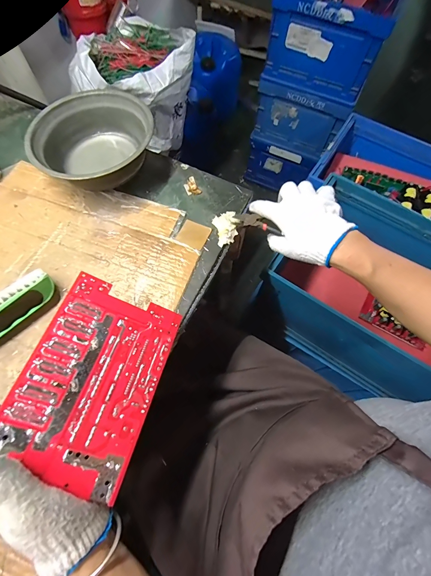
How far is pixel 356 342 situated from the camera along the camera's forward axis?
2.028 feet

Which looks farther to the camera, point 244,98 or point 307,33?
point 244,98

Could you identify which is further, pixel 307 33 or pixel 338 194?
pixel 307 33

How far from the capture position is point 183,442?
0.459 m

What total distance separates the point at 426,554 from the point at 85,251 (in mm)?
447

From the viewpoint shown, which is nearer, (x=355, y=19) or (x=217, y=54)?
(x=355, y=19)

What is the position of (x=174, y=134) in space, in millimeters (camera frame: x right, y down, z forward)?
(-137, -514, 899)

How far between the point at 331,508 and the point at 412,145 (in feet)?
3.686

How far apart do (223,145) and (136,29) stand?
31.35 inches

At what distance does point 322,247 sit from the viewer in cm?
33.7

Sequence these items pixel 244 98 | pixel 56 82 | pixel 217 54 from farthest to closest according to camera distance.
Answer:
1. pixel 244 98
2. pixel 217 54
3. pixel 56 82

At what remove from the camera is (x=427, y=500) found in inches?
6.79

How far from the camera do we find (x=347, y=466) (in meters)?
0.196

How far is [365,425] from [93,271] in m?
0.368

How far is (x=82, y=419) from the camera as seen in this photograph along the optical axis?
0.264m

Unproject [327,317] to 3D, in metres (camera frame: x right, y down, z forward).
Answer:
(0.249, 0.065, 0.597)

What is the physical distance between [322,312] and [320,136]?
86.5 centimetres

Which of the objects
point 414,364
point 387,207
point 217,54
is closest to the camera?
point 414,364

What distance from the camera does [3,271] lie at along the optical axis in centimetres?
38.2

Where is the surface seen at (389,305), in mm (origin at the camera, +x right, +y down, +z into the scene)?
(219, 21, 337)

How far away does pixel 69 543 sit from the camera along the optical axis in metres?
0.221

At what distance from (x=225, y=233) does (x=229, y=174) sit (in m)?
1.214

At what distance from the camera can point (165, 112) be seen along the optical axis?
79.8cm
